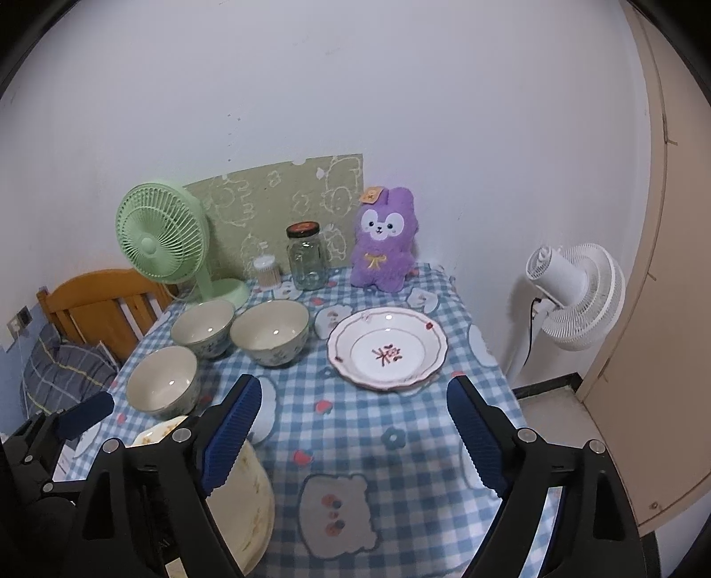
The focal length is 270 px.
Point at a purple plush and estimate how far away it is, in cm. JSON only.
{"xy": [386, 225], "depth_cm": 53.2}
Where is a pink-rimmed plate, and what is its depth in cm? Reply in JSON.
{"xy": [381, 348], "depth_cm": 42.5}
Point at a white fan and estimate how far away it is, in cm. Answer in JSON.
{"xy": [581, 278], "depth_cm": 48.7}
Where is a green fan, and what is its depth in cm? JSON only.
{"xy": [161, 223], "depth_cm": 36.9}
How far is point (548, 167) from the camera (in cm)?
52.8
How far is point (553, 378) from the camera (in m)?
1.024
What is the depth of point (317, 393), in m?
0.365
